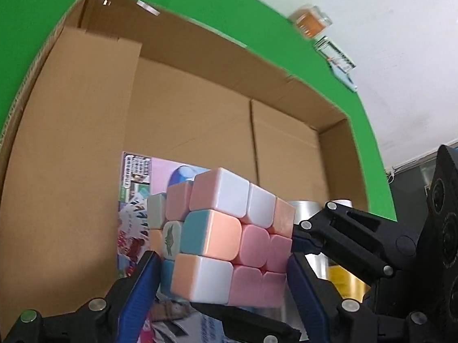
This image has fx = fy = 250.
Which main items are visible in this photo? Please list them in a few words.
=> Puzzle cube, cardboard box, printed item, cylindrical objects, black gripper
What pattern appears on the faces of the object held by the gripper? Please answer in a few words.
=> A grid of pastel squares
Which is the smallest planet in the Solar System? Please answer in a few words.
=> The planet Mercury
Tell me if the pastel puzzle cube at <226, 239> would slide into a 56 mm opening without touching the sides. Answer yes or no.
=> yes
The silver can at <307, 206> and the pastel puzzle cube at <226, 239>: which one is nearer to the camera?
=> Depth-wise, of the silver can at <307, 206> and the pastel puzzle cube at <226, 239>, the nearer is the pastel puzzle cube.
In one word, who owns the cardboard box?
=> Unknown
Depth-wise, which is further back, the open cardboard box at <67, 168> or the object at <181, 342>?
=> Of the open cardboard box at <67, 168> and the object at <181, 342>, the one sitting further away is the object at <181, 342>.
